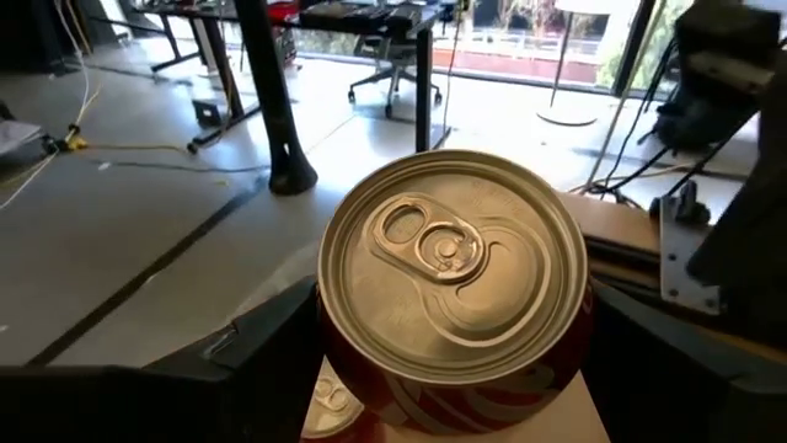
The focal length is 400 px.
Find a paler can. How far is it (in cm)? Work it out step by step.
Position in the image: (458, 295)
Endpoints: (322, 305), (586, 279)
Size in pixels = sqrt((586 - 322)**2 + (305 - 279)**2) = 265 px
Physical size ~ 5.3 cm
Distance = focal length * physical size / size in pixels = 400 * 5.3 / 265 = 8.0 cm
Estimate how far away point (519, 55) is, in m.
3.13
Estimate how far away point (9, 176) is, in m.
2.30
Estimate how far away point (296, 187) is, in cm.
207.2
